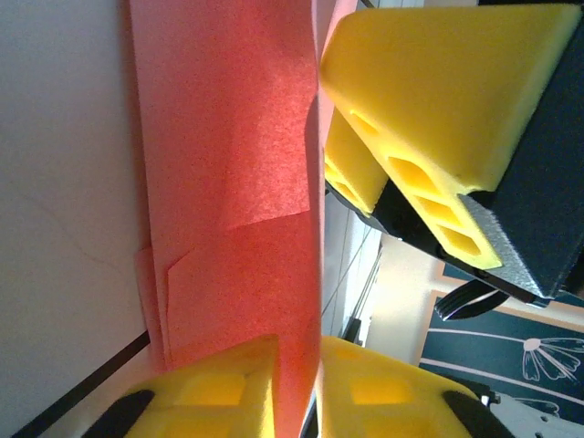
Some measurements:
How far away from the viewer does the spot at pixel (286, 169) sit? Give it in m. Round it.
0.09
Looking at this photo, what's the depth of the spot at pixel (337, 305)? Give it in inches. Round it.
13
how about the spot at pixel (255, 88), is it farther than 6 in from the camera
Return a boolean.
False
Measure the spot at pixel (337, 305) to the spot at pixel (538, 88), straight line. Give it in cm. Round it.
28
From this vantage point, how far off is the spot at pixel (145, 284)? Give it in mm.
76
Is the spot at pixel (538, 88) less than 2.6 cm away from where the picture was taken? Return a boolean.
False
